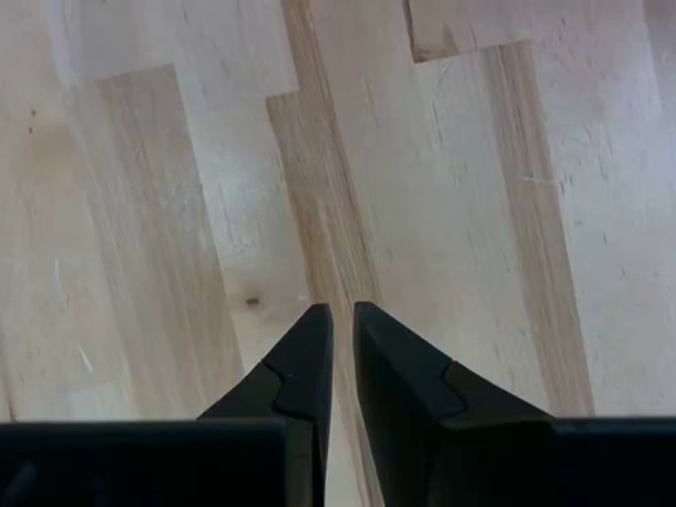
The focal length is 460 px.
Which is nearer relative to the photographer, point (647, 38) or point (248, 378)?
point (248, 378)

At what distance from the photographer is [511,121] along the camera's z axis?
17.6 centimetres

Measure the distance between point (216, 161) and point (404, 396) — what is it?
0.419 ft

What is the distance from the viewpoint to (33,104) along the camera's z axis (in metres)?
0.16

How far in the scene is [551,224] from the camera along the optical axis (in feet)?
0.59

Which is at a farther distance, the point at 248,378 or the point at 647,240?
the point at 647,240

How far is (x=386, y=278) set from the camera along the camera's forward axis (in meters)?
0.18

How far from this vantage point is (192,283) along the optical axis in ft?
0.56

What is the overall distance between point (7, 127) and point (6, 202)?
2.8 cm

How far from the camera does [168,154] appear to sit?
6.62 inches

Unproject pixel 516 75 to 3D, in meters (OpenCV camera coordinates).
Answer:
(0.066, -0.066, 0.175)

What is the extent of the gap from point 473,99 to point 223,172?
0.10m

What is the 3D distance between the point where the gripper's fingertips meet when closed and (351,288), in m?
0.07

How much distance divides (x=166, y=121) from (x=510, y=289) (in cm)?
14.5

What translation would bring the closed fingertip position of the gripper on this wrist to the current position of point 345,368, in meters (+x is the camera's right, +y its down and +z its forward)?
(0.000, 0.026, 0.069)

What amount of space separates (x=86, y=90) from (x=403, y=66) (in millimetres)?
119

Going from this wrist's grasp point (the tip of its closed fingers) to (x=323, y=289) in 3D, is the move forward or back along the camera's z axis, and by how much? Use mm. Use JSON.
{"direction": "forward", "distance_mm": 66}

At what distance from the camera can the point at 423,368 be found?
0.242ft

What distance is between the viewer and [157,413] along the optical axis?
0.17 m

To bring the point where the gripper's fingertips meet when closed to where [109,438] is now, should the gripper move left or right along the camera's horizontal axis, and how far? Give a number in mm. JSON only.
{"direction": "left", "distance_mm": 20}

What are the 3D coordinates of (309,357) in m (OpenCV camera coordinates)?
(-0.005, 0.017, 0.077)

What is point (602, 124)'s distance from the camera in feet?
0.58

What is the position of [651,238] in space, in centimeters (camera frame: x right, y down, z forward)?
(12.0, -0.6, 18.3)

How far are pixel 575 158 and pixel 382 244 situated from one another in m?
0.08
